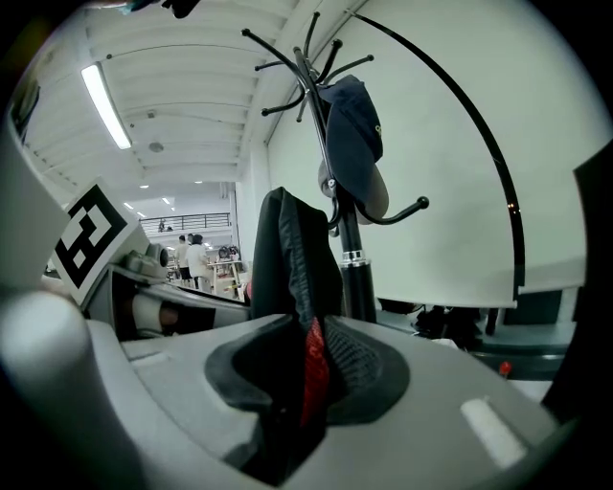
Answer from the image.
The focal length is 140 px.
Which is closer: the garment seen at (x=292, y=257), the navy cap seen at (x=351, y=133)? The garment.
Pixel (x=202, y=170) vs pixel (x=182, y=226), which is nearer the lens? Pixel (x=202, y=170).
i need the depth for pixel (x=298, y=147) Approximately 1.084 m.
Pixel (x=307, y=181) or pixel (x=202, y=257): which one is nearer the camera? Pixel (x=307, y=181).
Assess if pixel (x=432, y=233) is at a larger distance from the camera than pixel (x=197, y=250). No.
Based on this photo, what's the distance between pixel (x=307, y=181) and the garment seen at (x=292, y=257)? Approximately 1.010 m.
